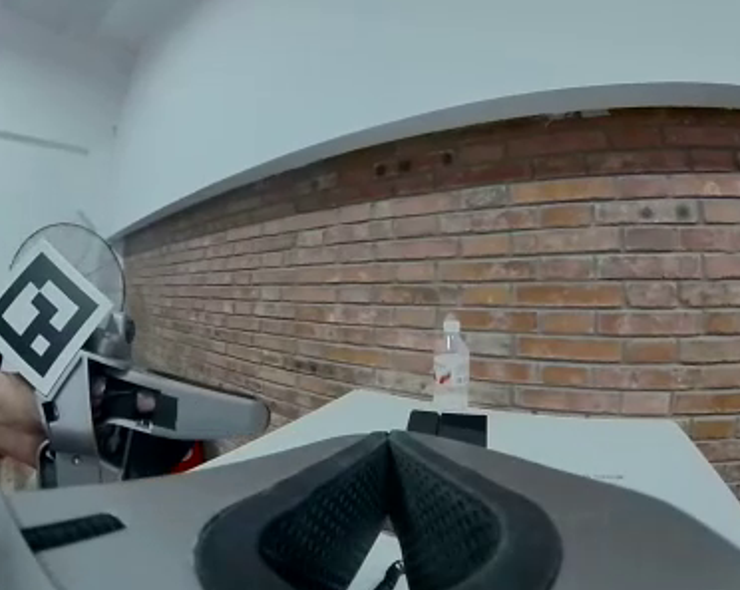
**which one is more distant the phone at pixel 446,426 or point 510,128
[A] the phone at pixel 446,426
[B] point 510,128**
B

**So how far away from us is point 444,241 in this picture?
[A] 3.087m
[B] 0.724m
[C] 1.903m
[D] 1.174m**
B

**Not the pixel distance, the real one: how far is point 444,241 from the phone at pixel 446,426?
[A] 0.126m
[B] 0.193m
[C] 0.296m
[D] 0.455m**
D

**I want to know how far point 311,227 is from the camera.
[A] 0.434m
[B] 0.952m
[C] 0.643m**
B

